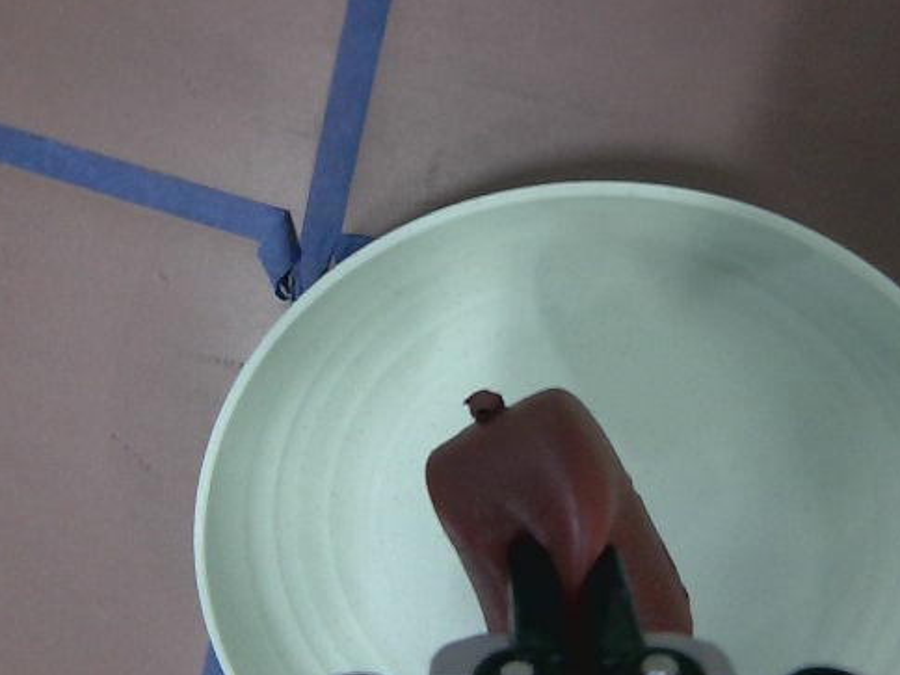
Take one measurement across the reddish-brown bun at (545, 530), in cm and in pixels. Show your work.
Real span ≈ 3.5 cm
Edges: (464, 568), (635, 490)
Apparent span = √((635 − 464)² + (568 − 490)²) = 188 px
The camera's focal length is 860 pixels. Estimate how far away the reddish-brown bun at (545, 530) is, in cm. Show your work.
Distance from the camera = focal length × real span ÷ apparent span = 860 × 3.5 ÷ 188 = 16.0 cm
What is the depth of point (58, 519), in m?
0.250
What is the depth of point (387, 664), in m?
0.241
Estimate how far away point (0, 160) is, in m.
0.224
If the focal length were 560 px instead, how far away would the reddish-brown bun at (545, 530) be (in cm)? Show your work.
Distance from the camera = focal length × real span ÷ apparent span = 560 × 3.5 ÷ 188 = 10.4 cm
